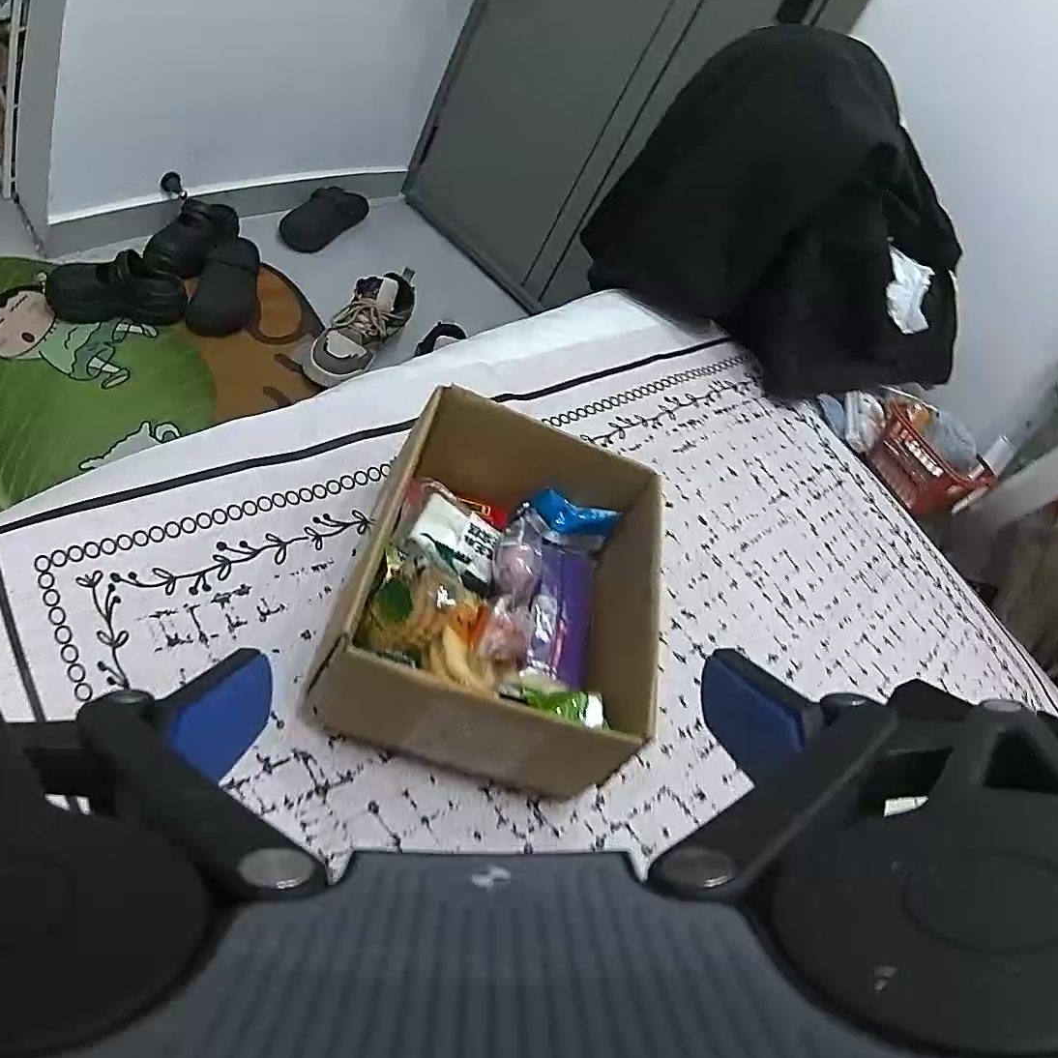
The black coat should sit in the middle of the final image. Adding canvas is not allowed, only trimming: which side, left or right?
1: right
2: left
2
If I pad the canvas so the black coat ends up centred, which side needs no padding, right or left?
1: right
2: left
2
